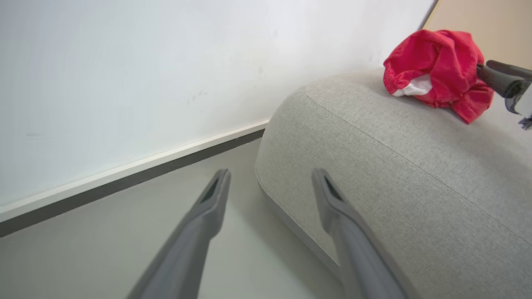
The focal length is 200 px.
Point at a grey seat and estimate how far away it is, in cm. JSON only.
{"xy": [431, 172], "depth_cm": 25.1}
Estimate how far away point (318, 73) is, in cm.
78.6
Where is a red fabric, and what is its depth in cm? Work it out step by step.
Location: (440, 53)
Opposite edges: (429, 104), (457, 31)
Apparent span = √((457 - 429)² + (104 - 31)²) = 78 px
Real span ≈ 11.1 cm
Distance from the camera = focal length · real span / apparent span = 200 · 11.1 / 78 = 28.5 cm
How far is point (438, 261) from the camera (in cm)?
24.2
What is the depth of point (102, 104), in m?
0.35
